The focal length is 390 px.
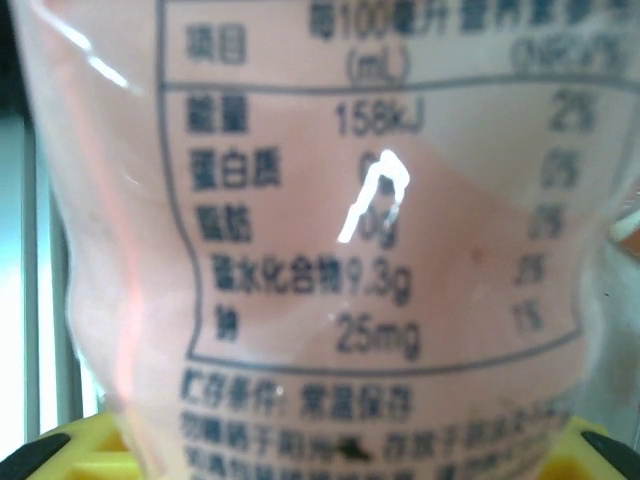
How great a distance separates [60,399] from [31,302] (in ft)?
0.208

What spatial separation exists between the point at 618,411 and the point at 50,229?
36.1 centimetres

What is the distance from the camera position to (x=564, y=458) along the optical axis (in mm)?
58

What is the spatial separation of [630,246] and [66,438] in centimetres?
26.7

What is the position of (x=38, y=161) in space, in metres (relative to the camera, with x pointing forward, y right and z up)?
(0.277, -0.201, 0.059)

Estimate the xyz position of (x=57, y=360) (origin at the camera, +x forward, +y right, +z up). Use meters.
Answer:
(0.228, -0.154, -0.068)

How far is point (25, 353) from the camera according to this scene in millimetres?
229

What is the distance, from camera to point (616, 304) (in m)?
0.236

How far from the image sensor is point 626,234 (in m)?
0.216

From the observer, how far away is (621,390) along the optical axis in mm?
218

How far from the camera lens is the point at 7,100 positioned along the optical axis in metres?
0.294

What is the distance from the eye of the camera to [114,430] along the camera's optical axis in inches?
2.58

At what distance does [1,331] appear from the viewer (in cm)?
23.4

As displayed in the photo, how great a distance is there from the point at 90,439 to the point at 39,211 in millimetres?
258

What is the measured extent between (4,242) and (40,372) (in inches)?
3.67

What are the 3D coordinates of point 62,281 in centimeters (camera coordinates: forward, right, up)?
(24.6, -16.3, -2.4)

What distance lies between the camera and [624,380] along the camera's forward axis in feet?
0.722
